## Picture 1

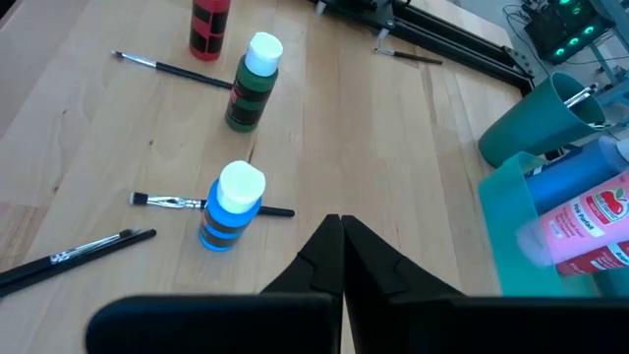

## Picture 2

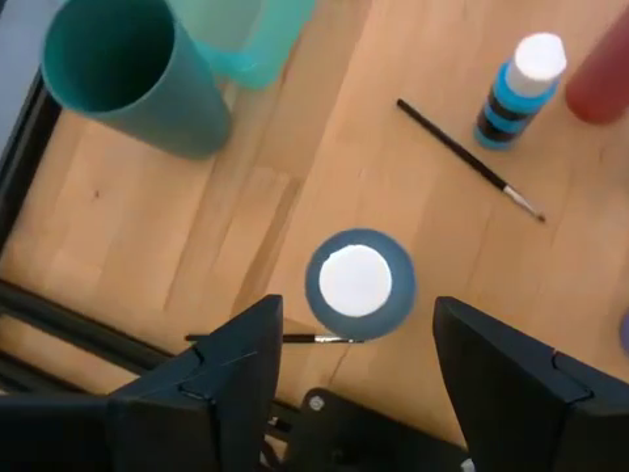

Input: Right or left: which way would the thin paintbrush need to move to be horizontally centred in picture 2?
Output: left
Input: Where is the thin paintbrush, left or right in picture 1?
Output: left
